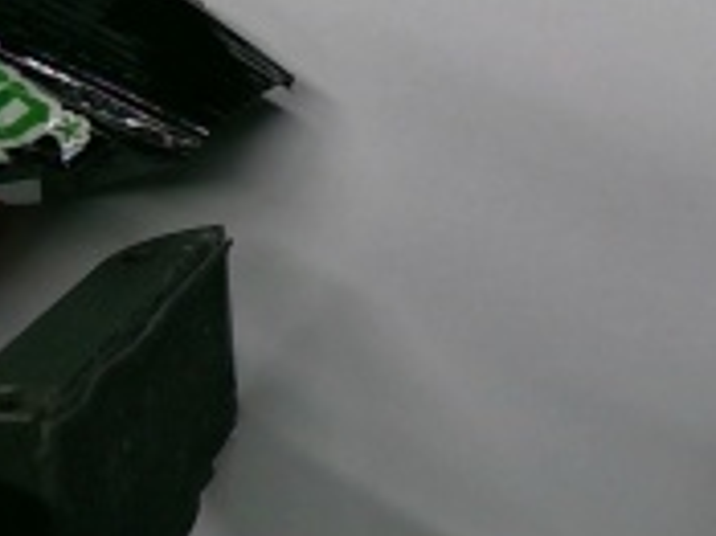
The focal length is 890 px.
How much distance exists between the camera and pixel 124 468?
0.071 metres

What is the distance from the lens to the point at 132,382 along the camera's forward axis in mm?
72

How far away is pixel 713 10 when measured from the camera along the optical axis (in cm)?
12.1

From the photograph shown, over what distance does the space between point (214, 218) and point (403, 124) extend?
0.027 m

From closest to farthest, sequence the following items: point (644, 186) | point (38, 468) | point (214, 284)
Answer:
point (38, 468) → point (214, 284) → point (644, 186)

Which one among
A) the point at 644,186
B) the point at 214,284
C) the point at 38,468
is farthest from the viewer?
the point at 644,186

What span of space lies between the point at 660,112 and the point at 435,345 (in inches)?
1.75

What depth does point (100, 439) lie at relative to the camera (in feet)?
0.220

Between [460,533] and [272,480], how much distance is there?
0.021 meters

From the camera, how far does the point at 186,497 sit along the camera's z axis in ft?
0.284

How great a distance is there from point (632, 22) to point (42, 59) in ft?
0.253

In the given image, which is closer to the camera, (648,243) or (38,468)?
(38,468)

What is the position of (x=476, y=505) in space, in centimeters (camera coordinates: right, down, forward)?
(1.3, 2.6, 9.8)

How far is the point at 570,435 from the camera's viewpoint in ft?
0.326

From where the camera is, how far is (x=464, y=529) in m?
0.097

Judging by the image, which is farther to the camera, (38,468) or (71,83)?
(71,83)

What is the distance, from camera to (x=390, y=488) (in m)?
0.100

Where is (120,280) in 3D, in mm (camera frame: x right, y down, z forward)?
(-20, 1, 82)

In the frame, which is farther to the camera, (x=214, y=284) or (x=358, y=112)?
(x=358, y=112)

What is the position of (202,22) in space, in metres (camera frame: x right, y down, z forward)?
(-0.019, -0.031, 0.115)

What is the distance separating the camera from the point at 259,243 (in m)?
0.114

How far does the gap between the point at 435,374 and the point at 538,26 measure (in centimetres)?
5.3
